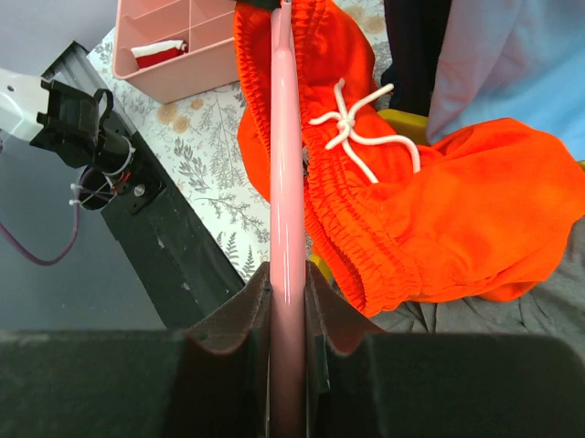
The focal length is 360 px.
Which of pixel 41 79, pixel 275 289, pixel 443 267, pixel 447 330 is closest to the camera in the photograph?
pixel 275 289

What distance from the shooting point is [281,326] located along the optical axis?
0.107 metres

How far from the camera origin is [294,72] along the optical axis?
0.509ft

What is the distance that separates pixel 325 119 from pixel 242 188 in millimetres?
198

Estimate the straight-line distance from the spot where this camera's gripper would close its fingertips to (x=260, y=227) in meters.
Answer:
0.308

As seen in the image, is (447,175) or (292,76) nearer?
(292,76)

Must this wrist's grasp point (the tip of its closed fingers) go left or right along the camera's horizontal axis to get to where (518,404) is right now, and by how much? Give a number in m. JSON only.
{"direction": "right", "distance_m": 0.021}

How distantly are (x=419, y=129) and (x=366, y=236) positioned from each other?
0.480 feet

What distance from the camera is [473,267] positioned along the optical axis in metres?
0.264

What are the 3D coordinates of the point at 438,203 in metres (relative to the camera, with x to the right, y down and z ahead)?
(0.120, -0.016, 0.295)

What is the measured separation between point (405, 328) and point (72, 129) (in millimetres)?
439

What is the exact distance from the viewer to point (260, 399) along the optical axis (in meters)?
0.080

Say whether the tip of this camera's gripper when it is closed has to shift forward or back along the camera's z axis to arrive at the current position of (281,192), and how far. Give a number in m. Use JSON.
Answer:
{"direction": "back", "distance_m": 0.026}

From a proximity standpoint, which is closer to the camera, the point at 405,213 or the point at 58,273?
the point at 405,213

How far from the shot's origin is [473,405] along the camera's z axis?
0.030 m

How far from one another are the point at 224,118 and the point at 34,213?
0.384m

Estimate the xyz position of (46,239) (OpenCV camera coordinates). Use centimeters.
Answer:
(-40.7, 2.7, 58.6)

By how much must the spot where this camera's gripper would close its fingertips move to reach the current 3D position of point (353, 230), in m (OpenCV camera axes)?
(0.048, -0.013, 0.131)

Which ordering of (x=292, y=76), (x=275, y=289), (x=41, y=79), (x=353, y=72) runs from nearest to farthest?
(x=275, y=289), (x=292, y=76), (x=353, y=72), (x=41, y=79)

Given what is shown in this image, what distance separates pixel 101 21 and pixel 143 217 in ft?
1.456

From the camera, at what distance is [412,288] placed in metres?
0.262

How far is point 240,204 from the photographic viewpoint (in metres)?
0.473

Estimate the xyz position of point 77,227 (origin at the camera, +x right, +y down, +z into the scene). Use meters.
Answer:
(-0.343, 0.007, 0.567)

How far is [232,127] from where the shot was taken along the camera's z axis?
0.509 meters

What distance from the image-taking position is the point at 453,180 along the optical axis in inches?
11.73

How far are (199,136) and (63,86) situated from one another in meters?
0.176
